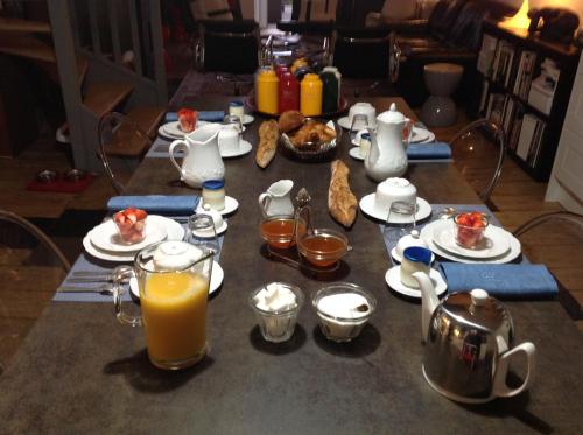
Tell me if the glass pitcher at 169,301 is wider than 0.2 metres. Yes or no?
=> No
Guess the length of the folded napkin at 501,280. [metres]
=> 0.22
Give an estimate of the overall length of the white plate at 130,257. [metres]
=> 0.21
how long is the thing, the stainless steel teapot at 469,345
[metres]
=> 0.25
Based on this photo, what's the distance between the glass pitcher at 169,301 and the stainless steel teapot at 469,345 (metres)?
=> 0.51
